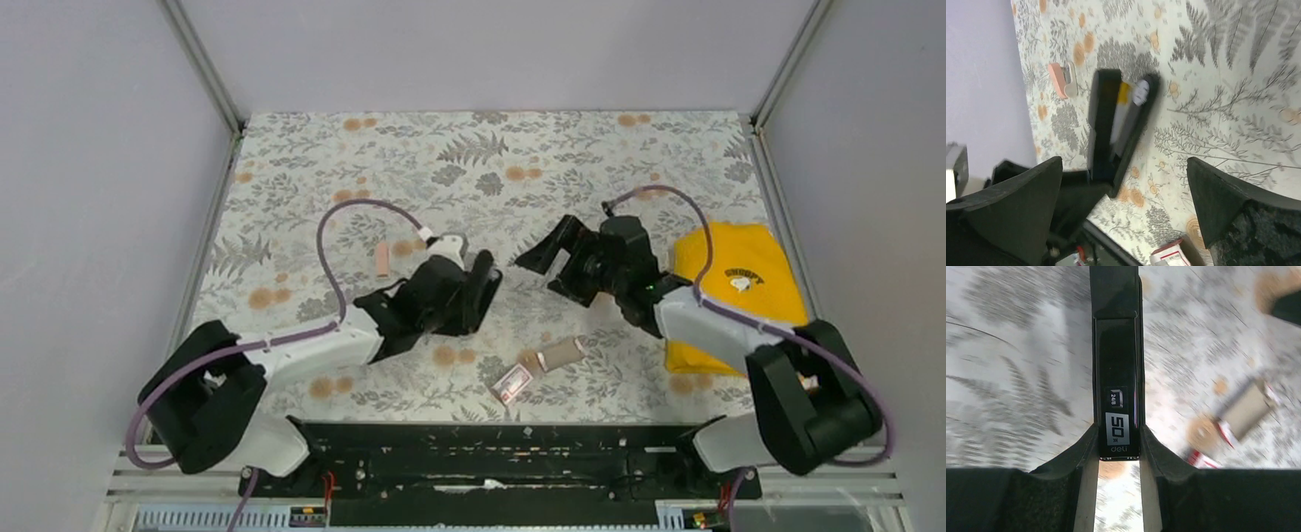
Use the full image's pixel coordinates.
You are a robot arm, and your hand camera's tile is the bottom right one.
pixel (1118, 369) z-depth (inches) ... 5
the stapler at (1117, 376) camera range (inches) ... 5
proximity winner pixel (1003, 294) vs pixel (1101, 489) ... pixel (1003, 294)
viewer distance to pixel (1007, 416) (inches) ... 7
